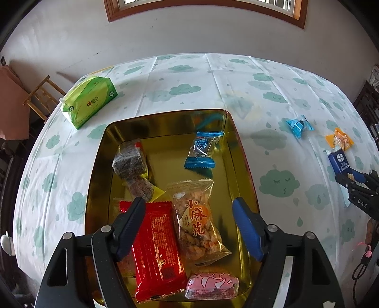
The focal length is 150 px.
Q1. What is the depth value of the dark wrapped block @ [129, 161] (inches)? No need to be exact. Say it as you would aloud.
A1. Six inches.

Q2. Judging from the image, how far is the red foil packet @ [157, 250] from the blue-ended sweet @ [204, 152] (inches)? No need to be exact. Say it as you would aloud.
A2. Five inches.

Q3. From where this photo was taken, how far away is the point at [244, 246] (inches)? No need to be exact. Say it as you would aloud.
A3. Six inches.

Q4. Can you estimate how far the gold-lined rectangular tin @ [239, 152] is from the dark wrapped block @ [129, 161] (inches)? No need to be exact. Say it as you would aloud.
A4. Five inches.

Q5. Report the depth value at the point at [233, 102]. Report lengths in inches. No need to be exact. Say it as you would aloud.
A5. Ten inches.

